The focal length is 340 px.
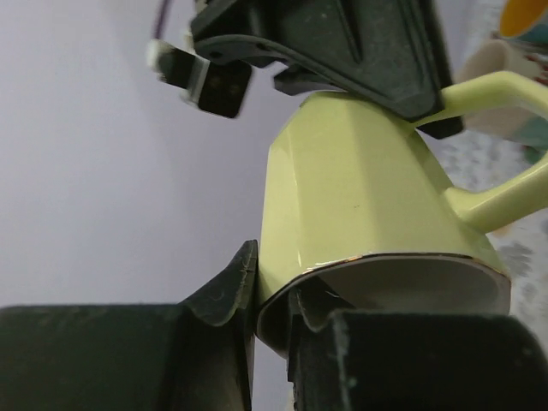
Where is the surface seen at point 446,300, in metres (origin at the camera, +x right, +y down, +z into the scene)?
(0.065, 0.034, 0.125)

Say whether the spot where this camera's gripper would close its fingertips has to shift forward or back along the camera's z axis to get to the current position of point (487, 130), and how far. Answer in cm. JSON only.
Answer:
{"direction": "forward", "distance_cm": 20.9}

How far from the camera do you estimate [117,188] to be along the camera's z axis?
21.90 inches

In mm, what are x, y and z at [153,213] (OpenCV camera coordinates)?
(-206, 8, 565)

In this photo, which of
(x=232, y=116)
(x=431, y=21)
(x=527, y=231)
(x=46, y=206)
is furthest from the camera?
(x=46, y=206)

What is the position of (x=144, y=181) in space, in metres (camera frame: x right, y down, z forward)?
(-0.221, -0.047, 0.563)

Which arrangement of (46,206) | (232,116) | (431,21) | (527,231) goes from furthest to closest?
(46,206) → (527,231) → (232,116) → (431,21)

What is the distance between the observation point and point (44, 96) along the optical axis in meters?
0.53

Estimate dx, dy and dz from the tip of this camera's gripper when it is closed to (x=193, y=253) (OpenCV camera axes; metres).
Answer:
(-0.138, 0.058, 0.425)

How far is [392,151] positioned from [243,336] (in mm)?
80

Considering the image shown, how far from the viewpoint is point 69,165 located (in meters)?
0.54

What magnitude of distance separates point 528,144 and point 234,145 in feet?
1.39

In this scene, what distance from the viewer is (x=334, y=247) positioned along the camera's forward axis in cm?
9.3

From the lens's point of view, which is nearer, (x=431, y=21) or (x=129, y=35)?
(x=431, y=21)

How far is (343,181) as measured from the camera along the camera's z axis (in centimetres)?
11.0

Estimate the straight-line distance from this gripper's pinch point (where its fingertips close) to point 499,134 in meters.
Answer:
0.34

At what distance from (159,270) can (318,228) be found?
0.52 metres

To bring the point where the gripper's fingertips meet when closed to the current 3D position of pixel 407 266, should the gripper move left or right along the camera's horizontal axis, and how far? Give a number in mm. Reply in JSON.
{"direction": "right", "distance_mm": 54}

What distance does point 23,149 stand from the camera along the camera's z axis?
53.0cm

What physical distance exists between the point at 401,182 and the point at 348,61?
2.29 inches

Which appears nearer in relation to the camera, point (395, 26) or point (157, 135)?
point (395, 26)

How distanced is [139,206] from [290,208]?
0.51m

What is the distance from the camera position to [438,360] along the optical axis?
0.03m

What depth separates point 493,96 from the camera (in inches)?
4.19

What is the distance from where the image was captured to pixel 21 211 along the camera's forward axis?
533mm

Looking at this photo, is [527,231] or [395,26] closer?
[395,26]
